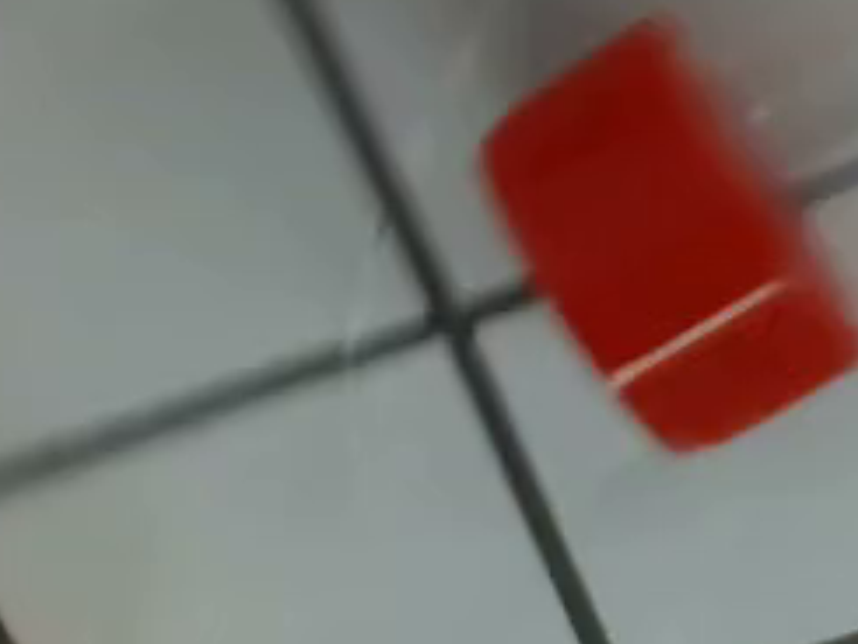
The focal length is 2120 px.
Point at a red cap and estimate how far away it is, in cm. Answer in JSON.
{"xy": [670, 236], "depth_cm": 15.4}
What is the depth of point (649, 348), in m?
0.15
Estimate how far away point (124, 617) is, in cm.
19.6
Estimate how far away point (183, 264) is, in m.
0.19
